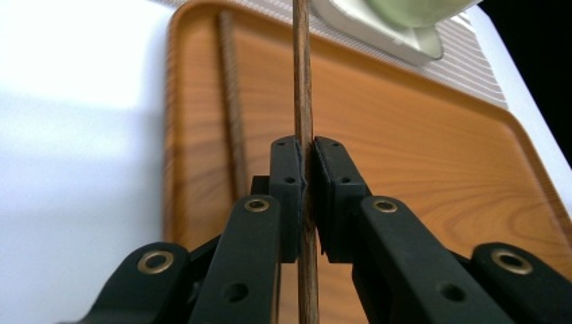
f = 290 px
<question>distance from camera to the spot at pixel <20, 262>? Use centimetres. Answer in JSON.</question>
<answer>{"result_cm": 8.2}</answer>
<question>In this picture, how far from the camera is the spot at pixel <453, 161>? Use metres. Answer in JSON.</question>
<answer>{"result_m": 0.232}</answer>
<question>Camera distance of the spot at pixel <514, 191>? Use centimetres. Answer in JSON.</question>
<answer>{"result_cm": 27.2}</answer>
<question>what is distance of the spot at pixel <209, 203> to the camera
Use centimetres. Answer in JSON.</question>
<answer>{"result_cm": 11.3}</answer>
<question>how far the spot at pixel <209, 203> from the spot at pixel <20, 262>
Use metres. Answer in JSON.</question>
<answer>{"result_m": 0.056}</answer>
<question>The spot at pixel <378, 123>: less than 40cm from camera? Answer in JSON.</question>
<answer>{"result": true}</answer>
